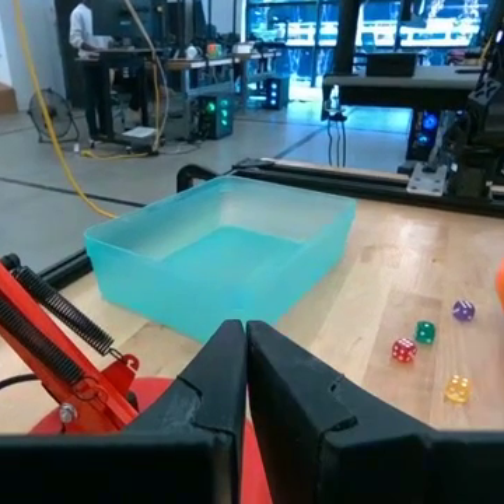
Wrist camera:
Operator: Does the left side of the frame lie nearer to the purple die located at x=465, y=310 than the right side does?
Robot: no
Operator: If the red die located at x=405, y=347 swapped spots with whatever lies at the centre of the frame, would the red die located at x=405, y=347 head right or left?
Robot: left
